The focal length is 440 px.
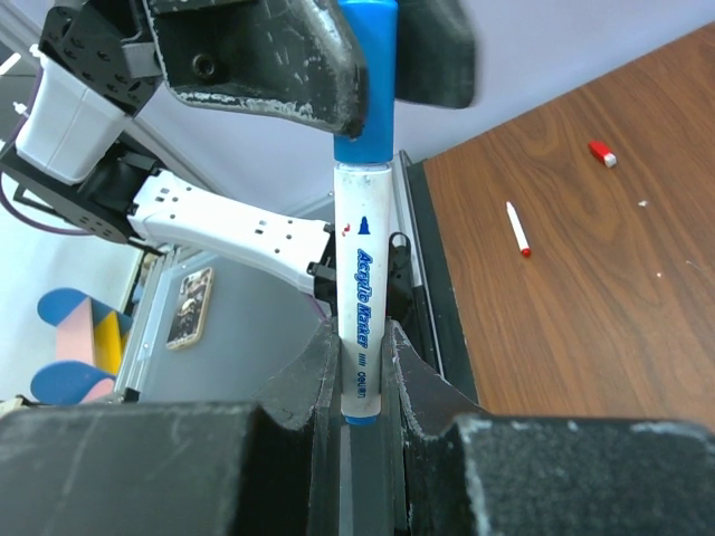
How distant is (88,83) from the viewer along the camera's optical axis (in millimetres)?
248

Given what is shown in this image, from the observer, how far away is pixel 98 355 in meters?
1.792

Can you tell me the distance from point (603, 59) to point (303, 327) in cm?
54.5

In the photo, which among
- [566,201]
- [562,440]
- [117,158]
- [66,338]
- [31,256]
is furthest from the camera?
[31,256]

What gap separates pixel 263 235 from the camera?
425mm

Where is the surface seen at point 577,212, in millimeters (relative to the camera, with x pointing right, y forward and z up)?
(235, 487, 69)

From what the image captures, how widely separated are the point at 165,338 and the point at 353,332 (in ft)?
2.382

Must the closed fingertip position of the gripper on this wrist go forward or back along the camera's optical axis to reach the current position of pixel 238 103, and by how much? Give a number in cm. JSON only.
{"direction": "back", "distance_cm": 4.1}

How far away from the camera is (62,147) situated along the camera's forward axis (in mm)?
339

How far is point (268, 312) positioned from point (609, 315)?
17.86 inches

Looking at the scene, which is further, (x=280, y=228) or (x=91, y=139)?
(x=280, y=228)

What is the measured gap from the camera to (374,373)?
0.130 m

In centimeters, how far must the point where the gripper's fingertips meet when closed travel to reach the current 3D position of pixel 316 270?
27.1

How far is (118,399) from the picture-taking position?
70.0cm

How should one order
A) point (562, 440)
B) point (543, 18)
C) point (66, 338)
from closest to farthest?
1. point (562, 440)
2. point (543, 18)
3. point (66, 338)

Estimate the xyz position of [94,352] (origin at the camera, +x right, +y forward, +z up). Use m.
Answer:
(-1.108, 1.773, -0.316)

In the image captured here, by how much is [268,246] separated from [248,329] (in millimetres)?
282

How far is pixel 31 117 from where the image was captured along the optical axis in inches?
12.45

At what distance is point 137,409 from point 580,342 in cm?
44.1

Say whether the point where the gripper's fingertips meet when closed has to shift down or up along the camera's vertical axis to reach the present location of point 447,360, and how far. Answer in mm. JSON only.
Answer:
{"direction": "down", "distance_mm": 75}

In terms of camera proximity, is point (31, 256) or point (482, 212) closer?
point (482, 212)

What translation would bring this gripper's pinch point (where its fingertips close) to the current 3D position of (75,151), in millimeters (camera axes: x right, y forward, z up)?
(-226, 191, 115)

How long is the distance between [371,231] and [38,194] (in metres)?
0.427

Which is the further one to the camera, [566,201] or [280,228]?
[566,201]

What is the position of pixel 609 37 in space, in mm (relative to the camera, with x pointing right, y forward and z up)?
(317, 566, 310)

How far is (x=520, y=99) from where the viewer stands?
2.069 ft

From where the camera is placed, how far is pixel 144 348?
774 millimetres
